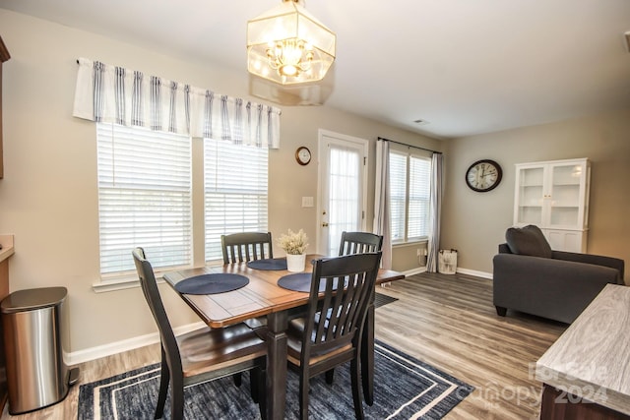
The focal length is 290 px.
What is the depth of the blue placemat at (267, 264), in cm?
219.1
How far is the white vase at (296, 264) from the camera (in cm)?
200.6
